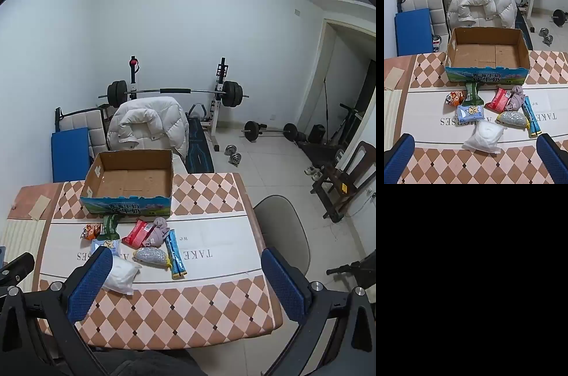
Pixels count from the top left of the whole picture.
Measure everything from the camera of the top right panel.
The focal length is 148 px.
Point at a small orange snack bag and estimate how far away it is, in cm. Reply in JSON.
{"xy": [455, 97], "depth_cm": 55.3}
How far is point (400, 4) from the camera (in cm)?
95.9
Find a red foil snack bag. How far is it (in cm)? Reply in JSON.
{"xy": [498, 101], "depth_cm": 55.3}
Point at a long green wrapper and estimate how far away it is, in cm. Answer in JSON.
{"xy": [472, 93], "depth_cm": 55.3}
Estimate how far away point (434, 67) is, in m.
0.681
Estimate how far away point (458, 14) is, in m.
1.043
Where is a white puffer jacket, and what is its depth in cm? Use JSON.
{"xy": [482, 7], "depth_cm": 105.7}
